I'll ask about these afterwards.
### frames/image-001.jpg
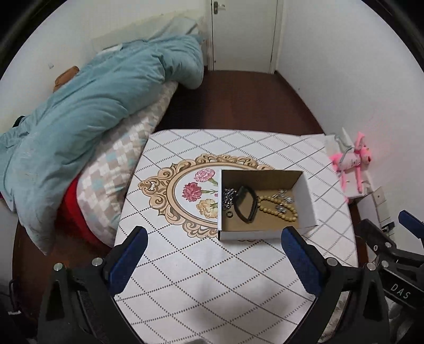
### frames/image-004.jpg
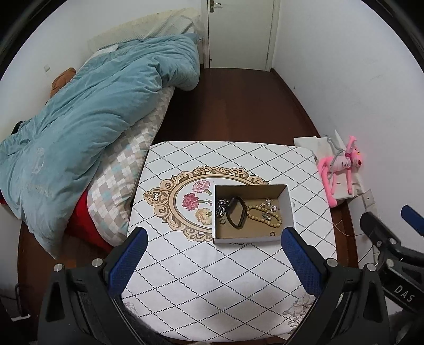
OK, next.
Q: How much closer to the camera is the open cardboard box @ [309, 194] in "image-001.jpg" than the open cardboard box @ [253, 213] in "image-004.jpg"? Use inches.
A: 4.7
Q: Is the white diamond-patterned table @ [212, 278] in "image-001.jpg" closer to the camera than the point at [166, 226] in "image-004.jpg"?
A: yes
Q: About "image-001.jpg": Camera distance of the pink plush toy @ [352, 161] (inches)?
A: 24.5
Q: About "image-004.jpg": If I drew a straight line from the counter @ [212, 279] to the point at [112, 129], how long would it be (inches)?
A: 19.4
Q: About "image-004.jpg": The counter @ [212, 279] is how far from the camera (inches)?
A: 12.6
